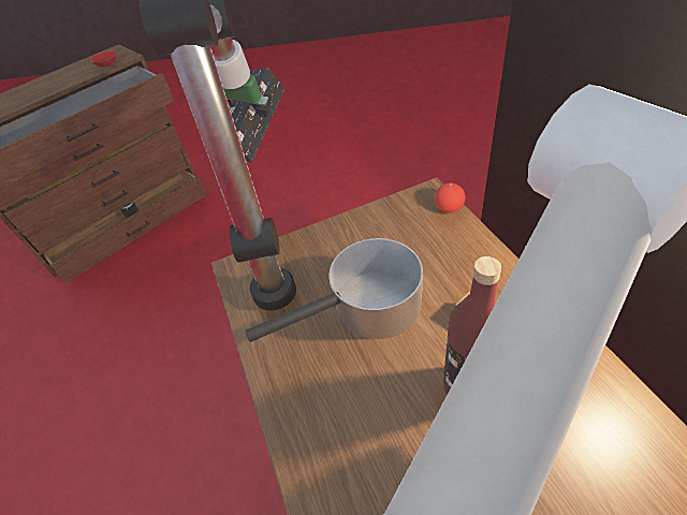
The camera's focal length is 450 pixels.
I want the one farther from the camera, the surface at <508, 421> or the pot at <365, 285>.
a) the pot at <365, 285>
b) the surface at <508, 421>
a
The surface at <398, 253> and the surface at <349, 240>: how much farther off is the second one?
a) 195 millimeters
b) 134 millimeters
b
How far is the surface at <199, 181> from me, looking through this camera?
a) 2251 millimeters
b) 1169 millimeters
a
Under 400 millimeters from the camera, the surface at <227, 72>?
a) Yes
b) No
b
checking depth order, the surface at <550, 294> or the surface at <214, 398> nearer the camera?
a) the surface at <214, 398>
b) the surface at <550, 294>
b
